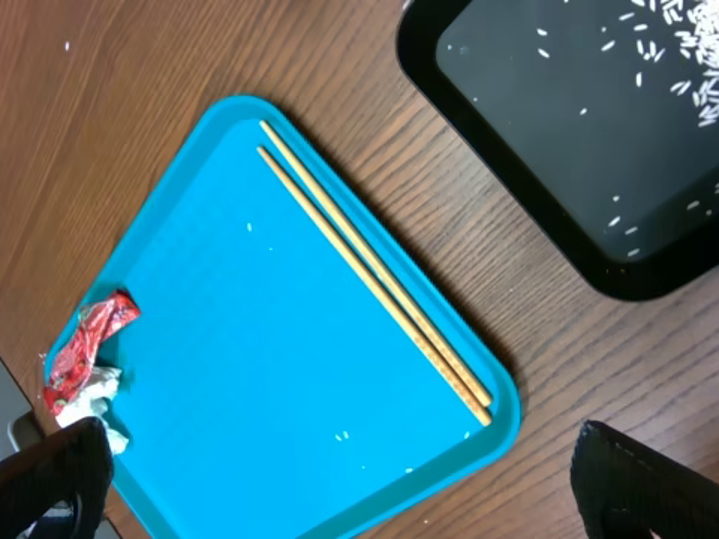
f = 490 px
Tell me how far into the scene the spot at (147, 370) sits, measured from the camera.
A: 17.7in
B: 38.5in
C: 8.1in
A
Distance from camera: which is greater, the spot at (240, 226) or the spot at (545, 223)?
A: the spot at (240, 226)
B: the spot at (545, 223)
A
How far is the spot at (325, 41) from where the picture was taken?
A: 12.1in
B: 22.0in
A
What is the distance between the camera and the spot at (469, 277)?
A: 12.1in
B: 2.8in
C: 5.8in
A
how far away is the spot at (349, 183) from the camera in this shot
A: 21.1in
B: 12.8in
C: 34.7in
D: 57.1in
B
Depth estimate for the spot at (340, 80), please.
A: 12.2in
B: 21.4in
A
